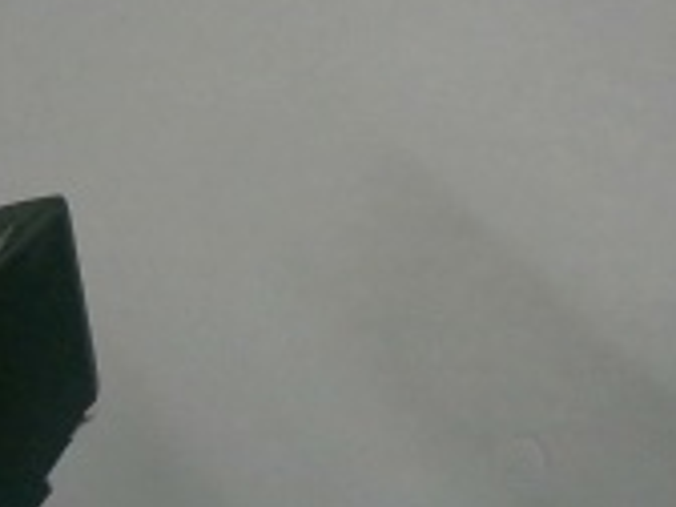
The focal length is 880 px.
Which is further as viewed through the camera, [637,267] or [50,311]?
[637,267]

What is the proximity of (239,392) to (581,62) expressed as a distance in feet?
0.277

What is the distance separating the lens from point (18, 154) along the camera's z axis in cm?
19.3

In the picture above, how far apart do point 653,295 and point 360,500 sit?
57 mm

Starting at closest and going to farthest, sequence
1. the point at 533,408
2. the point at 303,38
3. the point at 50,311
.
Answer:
the point at 50,311 → the point at 533,408 → the point at 303,38

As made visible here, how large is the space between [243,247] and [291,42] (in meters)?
0.045

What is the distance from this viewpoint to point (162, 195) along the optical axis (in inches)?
6.91

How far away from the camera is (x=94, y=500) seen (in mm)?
156

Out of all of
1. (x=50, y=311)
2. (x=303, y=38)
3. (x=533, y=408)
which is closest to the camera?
(x=50, y=311)

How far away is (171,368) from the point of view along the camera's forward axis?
0.160 metres

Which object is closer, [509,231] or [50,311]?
[50,311]

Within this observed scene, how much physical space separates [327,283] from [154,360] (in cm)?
3.4

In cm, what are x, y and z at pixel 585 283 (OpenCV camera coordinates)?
(4.1, 0.5, 13.9)

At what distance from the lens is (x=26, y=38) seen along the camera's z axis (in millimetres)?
206

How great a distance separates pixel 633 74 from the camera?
0.493ft

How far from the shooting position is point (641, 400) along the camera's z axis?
12.9cm

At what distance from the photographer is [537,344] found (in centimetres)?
13.8

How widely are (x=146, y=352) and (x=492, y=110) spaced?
0.250ft

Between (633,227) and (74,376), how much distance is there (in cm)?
9.1

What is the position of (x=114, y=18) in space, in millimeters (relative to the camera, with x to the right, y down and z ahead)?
(-48, -52, 199)

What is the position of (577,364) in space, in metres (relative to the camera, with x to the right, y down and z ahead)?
(0.038, 0.018, 0.135)

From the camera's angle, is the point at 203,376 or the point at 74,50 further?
the point at 74,50

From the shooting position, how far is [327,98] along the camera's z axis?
17.1cm
